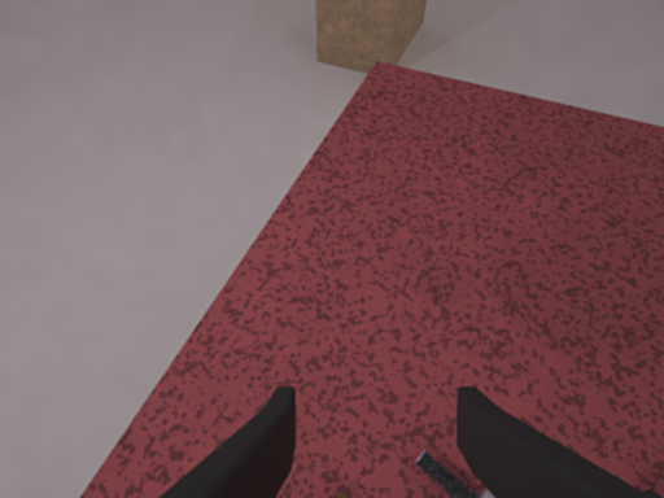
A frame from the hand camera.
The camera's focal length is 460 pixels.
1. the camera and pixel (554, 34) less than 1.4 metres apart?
no
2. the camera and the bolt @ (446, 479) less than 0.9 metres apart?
yes
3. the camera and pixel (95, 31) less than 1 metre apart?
no
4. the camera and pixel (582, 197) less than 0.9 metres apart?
yes
